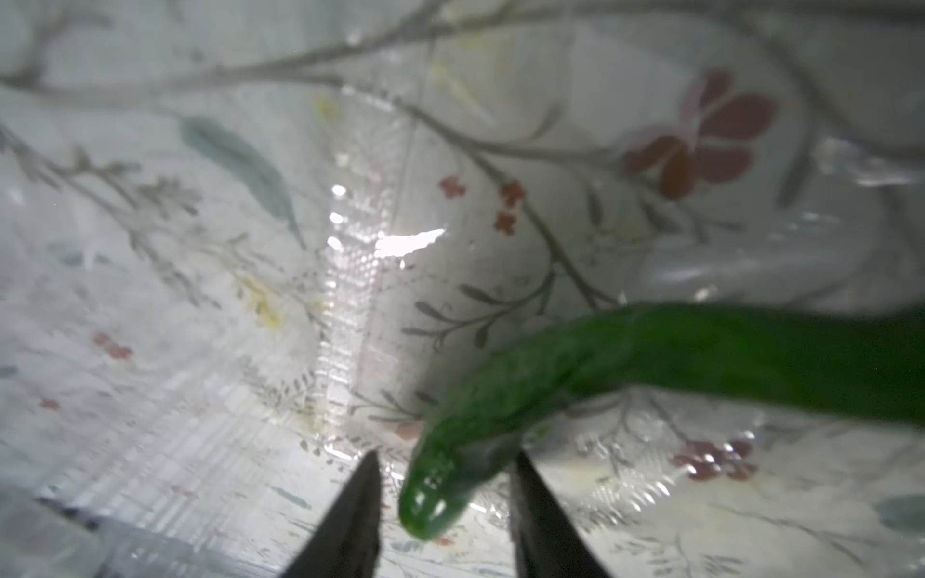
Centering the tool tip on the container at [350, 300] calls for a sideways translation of 23 millimetres left.
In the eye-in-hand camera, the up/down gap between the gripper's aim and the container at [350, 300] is 52 millimetres up.
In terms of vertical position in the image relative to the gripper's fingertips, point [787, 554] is further down.
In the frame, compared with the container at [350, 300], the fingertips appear lower.
